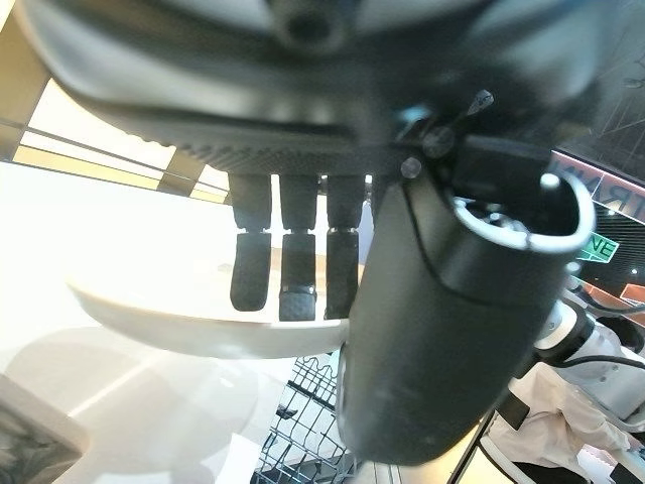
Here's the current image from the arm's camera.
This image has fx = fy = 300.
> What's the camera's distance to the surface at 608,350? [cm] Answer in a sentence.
The range from the camera to the surface at 608,350 is 28.2 centimeters.
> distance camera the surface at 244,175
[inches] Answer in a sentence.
The z-distance from the camera to the surface at 244,175 is 3.8 inches.
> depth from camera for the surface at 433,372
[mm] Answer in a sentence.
From the viewpoint of this photo, the surface at 433,372 is 63 millimeters away.
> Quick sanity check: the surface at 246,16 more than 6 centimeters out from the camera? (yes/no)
No.
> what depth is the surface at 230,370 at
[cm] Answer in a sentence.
The distance from the camera to the surface at 230,370 is 30.1 centimeters.
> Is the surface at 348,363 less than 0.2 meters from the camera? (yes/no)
Yes.
